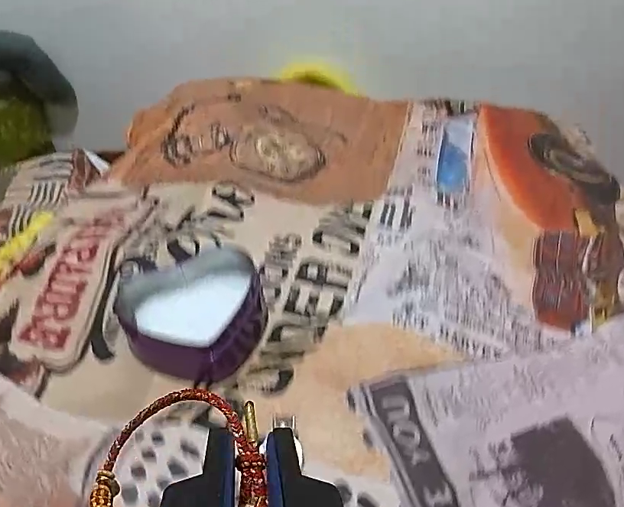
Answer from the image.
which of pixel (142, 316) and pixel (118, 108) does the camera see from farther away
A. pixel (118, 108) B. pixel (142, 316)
A
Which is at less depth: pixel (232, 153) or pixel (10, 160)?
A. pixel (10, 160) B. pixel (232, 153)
B
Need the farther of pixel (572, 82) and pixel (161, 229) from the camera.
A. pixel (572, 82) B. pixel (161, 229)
A
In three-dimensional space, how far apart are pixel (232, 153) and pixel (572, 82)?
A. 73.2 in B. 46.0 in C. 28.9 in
B
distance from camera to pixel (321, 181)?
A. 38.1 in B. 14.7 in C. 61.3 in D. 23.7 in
D
